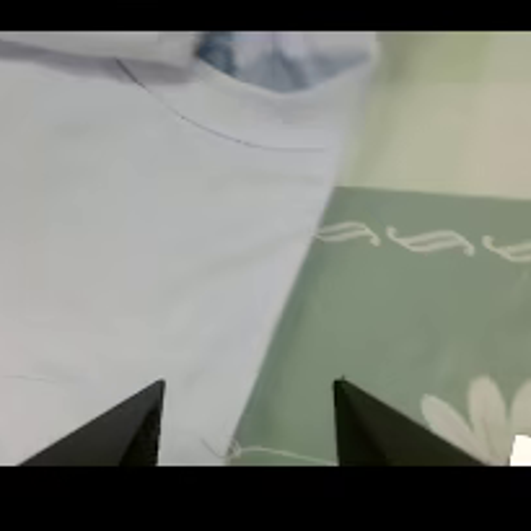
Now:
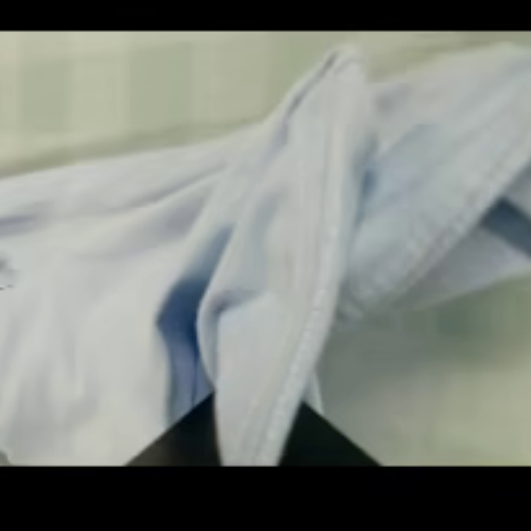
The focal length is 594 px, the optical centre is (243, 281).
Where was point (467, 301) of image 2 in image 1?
out of view
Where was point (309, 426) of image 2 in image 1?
on the gripper
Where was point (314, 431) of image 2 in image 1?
on the gripper
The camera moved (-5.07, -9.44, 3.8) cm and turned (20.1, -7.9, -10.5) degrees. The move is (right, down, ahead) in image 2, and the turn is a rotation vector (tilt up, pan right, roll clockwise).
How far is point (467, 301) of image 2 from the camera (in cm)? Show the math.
Same point in image 1: out of view, so can't triangulate
Depth by eye ≈ 21.3 cm
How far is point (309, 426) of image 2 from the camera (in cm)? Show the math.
Same point in image 1: it moves with the camera, so can't triangulate
Depth by eye ≈ 15.5 cm
